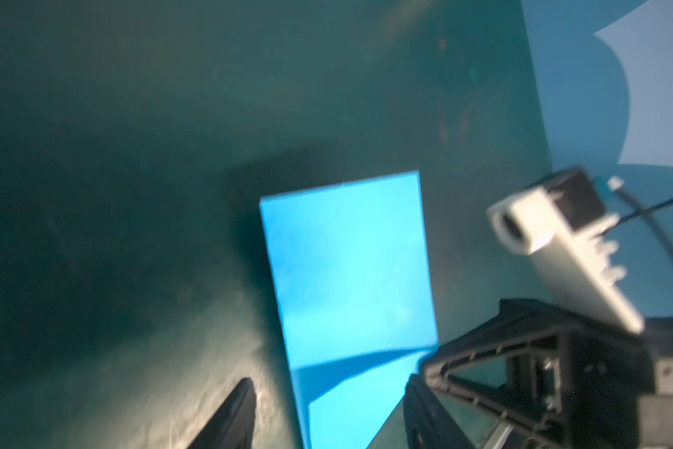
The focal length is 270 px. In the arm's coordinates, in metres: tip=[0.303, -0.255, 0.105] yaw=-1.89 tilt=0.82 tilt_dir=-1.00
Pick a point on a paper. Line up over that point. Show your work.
Paper: pixel (345, 268)
Going straight down, the gripper lands at: (245, 328)
Gap right in the image ≈ 0.042 m
Gap up in the image ≈ 0.034 m
Image right, in the arm's axes = (cos(yaw), sin(yaw)) = (cos(-1.89), sin(-1.89)) = (-0.314, -0.949)
Image up, in the arm's axes = (-sin(yaw), cos(yaw)) = (0.949, -0.314)
Move = gap right · image right + gap up · image up = 0.042 · (-0.314, -0.949) + 0.034 · (0.949, -0.314) = (0.019, -0.051) m
Target = tip + move = (0.303, -0.255) + (0.019, -0.051) = (0.322, -0.306) m
Length of the move = √(0.019² + (-0.051)²) = 0.054 m
Lined up to begin with (within 0.02 m)? 0.054 ≥ 0.02, so no
